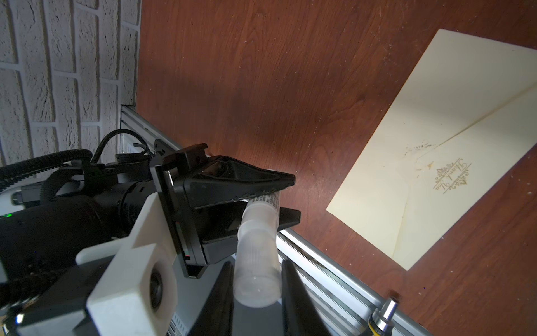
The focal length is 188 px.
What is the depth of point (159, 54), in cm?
44.8
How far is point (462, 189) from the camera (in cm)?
19.0
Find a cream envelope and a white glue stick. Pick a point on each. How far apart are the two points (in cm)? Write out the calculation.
Cream envelope: pixel (435, 139), depth ≈ 19.6 cm
White glue stick: pixel (266, 204), depth ≈ 13.1 cm
Gap across the image ≈ 18.7 cm
Depth gap = 19.6 - 13.1 = 6.5 cm
Total distance = √(gap across the image² + depth gap²) = √(18.7² + 6.5²) = 19.8 cm
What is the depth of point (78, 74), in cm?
48.4
